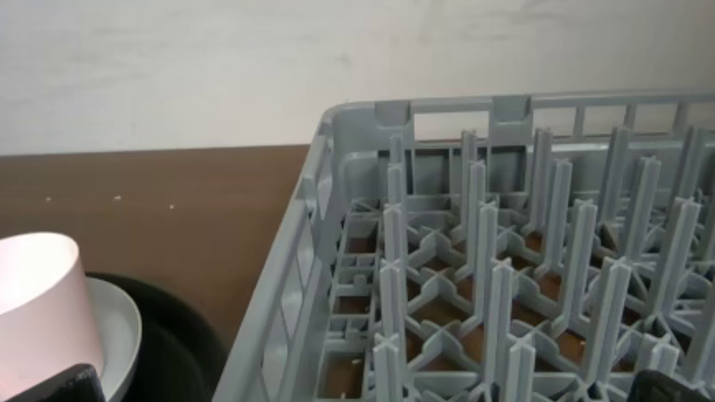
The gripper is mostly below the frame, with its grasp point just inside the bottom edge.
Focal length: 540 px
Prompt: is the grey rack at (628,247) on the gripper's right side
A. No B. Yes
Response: B

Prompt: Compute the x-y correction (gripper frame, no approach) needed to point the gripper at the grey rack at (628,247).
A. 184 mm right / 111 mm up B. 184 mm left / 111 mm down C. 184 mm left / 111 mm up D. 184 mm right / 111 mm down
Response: D

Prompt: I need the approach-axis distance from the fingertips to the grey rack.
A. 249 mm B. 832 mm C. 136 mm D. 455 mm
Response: A

